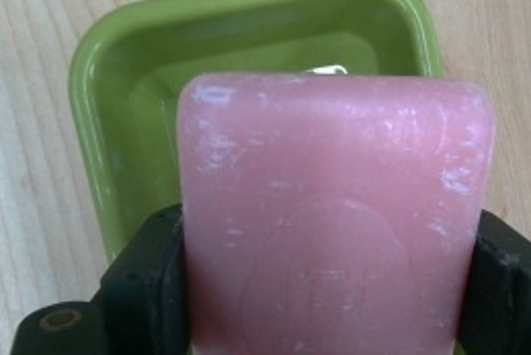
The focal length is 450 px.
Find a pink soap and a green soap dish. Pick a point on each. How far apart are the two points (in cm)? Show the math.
Pink soap: pixel (331, 269), depth ≈ 7.0 cm
Green soap dish: pixel (113, 89), depth ≈ 11.0 cm
Difference in the image plane ≈ 6.5 cm
Depth difference = 11.0 - 7.0 = 4.0 cm
Total distance = √(difference in the image plane² + depth difference²) = √(6.5² + 4.0²) = 7.6 cm
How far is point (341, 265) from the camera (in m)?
0.07
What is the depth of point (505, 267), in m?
0.07
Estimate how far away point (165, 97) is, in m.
0.12
